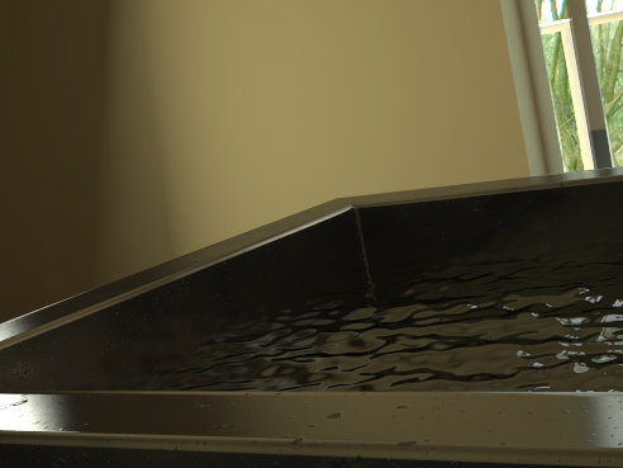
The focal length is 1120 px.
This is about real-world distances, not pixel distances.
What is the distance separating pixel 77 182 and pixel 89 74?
1.71 feet

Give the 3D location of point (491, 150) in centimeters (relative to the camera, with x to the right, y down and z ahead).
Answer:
(66, -30, 407)

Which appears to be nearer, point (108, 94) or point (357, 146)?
point (357, 146)

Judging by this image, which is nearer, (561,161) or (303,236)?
(303,236)

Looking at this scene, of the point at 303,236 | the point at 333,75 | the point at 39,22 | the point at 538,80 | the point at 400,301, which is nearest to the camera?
the point at 400,301

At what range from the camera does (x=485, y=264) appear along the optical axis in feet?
5.55

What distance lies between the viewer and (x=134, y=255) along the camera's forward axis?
16.9 feet

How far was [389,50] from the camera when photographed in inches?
166

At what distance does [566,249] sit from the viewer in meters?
1.61

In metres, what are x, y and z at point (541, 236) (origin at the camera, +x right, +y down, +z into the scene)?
(0.33, 0.00, 1.63)

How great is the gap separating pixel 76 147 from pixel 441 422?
4.71 m

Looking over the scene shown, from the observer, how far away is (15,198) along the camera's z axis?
5.52 m

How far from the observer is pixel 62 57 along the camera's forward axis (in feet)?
16.9

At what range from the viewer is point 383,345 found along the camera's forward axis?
1347 mm

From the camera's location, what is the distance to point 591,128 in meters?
4.02

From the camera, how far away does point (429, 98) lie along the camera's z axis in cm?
416

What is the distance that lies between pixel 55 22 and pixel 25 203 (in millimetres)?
923

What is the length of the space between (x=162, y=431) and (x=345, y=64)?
12.0 feet

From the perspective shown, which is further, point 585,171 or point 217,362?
point 585,171

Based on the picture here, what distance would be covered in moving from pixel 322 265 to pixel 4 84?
4.04 meters

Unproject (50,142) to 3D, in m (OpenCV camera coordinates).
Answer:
(-1.23, -0.43, 5.31)

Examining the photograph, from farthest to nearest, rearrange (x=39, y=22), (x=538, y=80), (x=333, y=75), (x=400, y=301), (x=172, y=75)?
1. (x=39, y=22)
2. (x=172, y=75)
3. (x=333, y=75)
4. (x=538, y=80)
5. (x=400, y=301)

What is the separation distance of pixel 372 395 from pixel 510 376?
1.32ft
